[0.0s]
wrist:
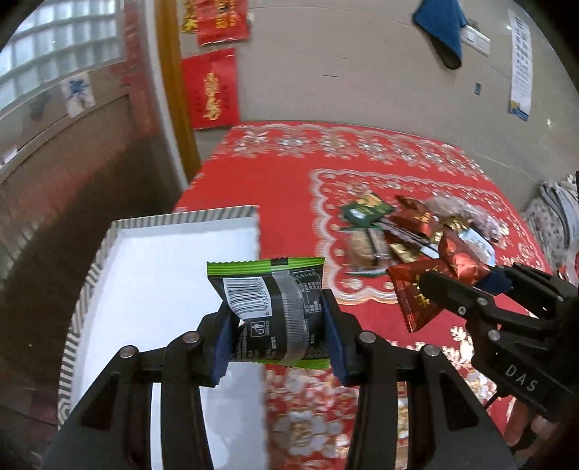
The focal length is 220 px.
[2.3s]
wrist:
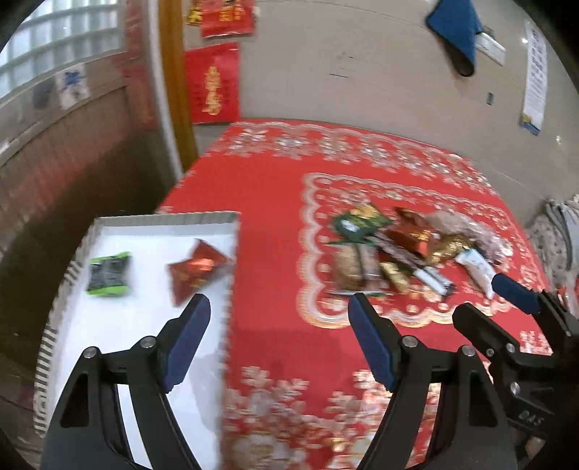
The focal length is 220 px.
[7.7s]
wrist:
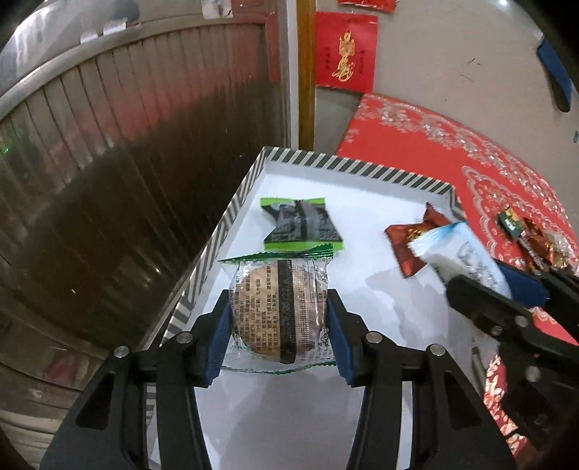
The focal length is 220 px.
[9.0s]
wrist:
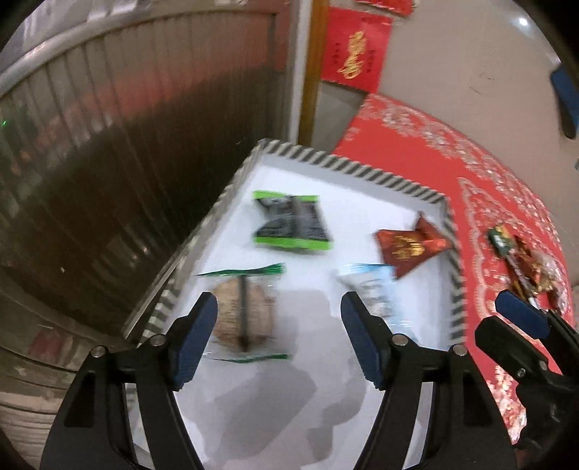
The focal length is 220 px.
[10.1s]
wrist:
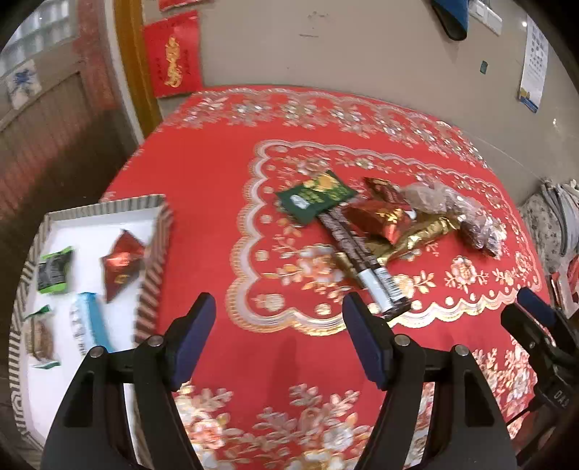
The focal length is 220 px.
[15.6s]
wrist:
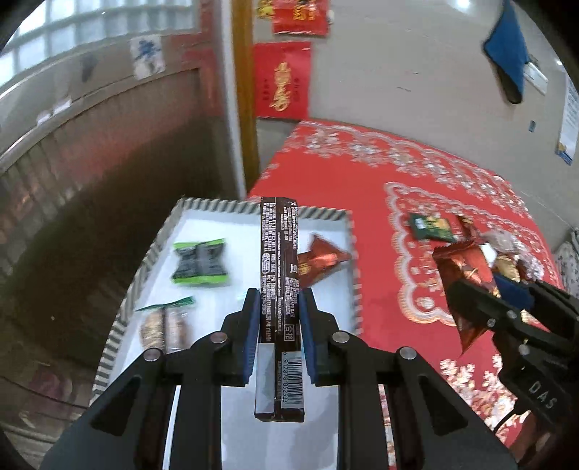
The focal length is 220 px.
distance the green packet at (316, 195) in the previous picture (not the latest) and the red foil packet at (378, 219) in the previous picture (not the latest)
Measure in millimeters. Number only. 77
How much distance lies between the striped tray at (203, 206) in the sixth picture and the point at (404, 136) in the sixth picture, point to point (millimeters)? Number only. 652
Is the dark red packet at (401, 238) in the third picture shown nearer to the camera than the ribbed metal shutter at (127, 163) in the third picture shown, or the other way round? dark red packet
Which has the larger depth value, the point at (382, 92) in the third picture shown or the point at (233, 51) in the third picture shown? point at (382, 92) in the third picture shown
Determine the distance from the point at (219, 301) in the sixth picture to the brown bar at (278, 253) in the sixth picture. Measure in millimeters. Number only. 123
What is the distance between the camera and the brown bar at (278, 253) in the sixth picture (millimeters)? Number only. 136
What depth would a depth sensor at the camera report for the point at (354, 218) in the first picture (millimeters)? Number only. 306
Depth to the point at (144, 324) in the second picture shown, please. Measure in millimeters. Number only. 195
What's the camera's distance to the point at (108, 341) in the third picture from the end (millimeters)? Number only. 277
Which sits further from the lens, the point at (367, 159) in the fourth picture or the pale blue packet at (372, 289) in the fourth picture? point at (367, 159) in the fourth picture
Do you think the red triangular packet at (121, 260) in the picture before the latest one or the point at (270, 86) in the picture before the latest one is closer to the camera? red triangular packet at (121, 260) in the picture before the latest one
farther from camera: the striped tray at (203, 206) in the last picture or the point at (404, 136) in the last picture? point at (404, 136) in the last picture
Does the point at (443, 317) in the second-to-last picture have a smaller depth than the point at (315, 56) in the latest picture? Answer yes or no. yes
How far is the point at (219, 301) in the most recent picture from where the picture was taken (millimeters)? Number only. 224
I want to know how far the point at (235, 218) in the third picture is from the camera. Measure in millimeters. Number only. 196
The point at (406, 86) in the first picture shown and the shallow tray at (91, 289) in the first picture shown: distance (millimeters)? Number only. 908
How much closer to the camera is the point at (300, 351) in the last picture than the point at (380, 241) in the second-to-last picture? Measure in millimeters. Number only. 100
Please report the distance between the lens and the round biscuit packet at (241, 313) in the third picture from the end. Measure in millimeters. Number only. 139
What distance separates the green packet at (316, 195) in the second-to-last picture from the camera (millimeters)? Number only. 250
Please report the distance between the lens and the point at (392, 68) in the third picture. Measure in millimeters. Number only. 441
